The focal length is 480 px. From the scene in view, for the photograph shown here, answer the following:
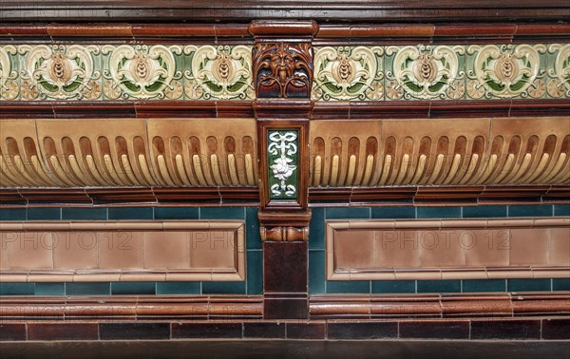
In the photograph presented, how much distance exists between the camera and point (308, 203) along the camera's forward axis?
213 centimetres

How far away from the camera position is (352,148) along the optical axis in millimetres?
1994

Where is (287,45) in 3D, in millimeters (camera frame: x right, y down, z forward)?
(9, -520, 1869)

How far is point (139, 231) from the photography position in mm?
2201

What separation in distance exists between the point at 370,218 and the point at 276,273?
0.50m

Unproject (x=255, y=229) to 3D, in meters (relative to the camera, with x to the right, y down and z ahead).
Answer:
(-0.14, 0.23, 2.20)

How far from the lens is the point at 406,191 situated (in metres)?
2.15

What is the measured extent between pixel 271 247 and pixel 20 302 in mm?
1174

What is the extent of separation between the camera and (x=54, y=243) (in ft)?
7.25

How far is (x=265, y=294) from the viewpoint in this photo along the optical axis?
210cm

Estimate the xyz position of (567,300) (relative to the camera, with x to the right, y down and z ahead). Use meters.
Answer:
(1.27, 0.54, 2.17)

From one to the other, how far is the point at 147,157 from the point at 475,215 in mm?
1473

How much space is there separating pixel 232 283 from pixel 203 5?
3.92ft

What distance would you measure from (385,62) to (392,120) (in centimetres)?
23

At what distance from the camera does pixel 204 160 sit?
6.59ft

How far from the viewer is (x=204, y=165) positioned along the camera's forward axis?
2025 millimetres

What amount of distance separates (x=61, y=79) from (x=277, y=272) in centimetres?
118

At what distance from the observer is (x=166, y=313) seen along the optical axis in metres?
2.16
